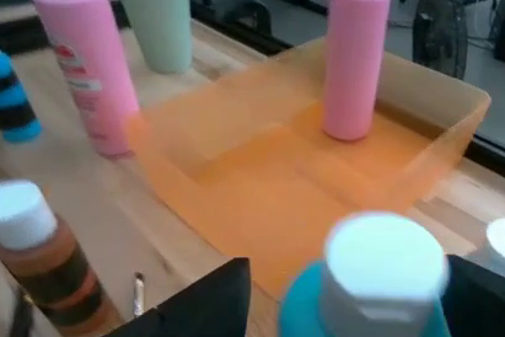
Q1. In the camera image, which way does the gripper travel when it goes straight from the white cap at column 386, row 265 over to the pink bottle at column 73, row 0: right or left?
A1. left

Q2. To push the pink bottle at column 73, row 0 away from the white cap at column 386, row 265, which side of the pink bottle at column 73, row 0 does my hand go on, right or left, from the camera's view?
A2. right

